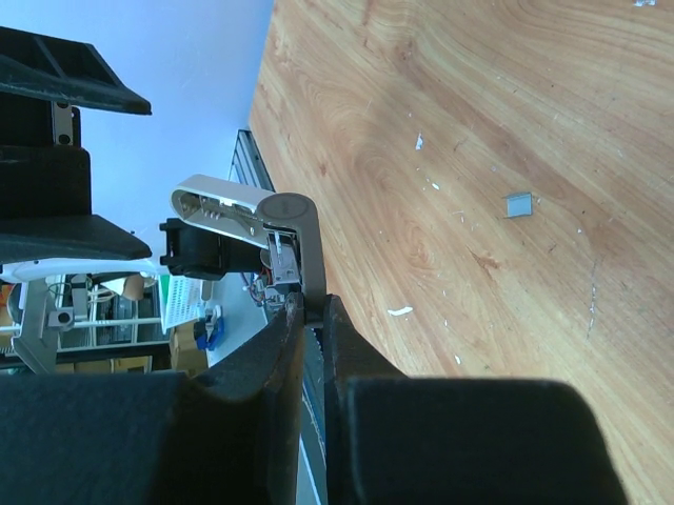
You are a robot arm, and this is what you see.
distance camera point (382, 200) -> About 0.368 m from the camera.
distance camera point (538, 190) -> About 0.229 m from the camera.
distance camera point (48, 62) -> About 0.190 m from the camera.
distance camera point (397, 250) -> About 0.347 m from the camera.
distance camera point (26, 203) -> About 0.218 m from the camera.
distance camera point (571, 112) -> About 0.212 m from the camera.
